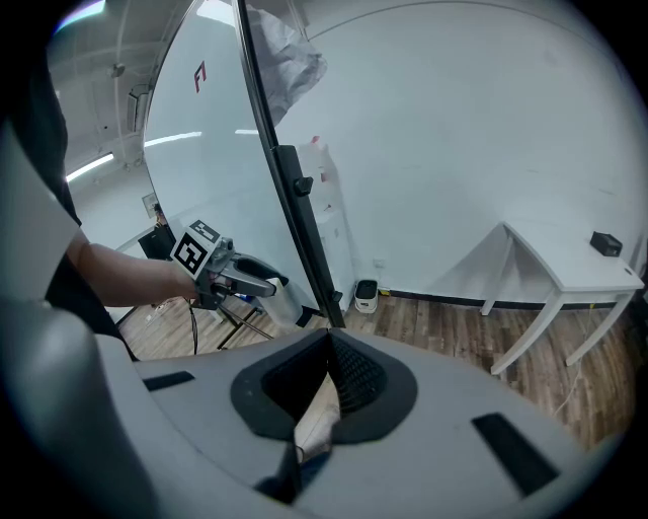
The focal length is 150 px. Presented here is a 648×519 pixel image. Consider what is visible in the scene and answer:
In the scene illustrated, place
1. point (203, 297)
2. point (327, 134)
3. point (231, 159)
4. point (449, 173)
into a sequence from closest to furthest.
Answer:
1. point (231, 159)
2. point (203, 297)
3. point (449, 173)
4. point (327, 134)

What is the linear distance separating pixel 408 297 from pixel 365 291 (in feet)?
1.374

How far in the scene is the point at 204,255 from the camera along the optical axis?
20.2 cm

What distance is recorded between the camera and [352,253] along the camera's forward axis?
1301mm

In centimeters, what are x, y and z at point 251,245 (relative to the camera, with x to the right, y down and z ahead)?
(-17.1, -2.5, 32.9)

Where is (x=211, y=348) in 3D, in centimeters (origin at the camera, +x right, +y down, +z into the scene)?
(-122.6, 97.3, 125.3)

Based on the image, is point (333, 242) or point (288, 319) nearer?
point (288, 319)

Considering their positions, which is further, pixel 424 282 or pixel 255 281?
pixel 424 282

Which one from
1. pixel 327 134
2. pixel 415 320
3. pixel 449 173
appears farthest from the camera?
pixel 415 320

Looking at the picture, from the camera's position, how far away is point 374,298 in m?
1.201

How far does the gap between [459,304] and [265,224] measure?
1563 mm

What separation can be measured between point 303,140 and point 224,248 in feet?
3.583

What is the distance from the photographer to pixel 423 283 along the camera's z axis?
1144 mm

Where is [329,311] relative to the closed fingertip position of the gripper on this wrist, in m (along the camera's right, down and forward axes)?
(0.013, 0.061, 0.200)

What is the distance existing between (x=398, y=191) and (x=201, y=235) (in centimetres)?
103.5

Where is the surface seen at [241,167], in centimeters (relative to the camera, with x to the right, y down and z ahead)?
(-14.5, -15.1, 22.0)

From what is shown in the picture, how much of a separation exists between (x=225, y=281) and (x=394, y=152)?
1049mm

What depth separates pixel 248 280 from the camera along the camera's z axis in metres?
0.245

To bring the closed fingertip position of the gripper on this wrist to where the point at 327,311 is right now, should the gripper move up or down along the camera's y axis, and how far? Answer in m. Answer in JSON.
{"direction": "down", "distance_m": 0.061}

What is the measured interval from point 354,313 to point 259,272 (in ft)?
3.800

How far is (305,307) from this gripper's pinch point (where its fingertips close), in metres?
0.262

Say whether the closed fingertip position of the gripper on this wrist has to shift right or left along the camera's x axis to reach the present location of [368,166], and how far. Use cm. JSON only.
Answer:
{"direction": "right", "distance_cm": 27.6}

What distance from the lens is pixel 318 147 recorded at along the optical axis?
95.2 cm

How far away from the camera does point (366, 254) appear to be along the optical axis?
49.33 inches

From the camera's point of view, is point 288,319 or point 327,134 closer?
point 288,319

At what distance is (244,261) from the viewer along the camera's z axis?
299 millimetres

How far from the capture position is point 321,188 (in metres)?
1.054
